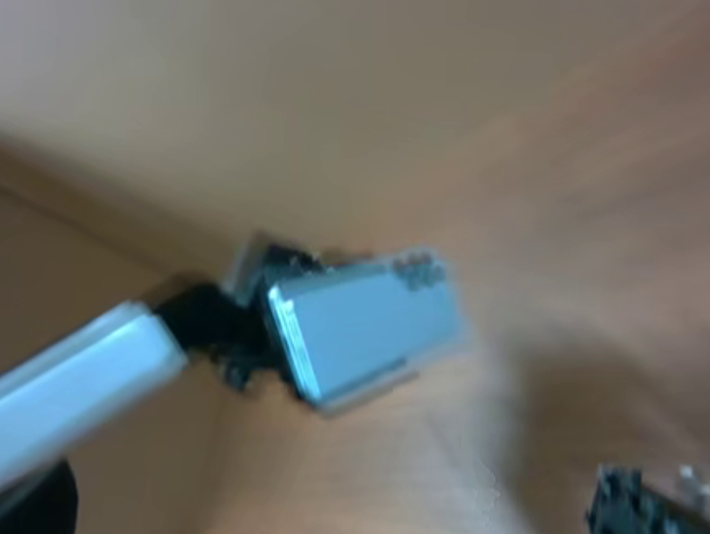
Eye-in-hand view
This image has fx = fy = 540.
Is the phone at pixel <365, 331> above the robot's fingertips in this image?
Yes.

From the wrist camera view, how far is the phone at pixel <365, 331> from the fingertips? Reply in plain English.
It's 247 mm.

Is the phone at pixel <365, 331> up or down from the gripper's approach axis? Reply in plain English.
Shift down.

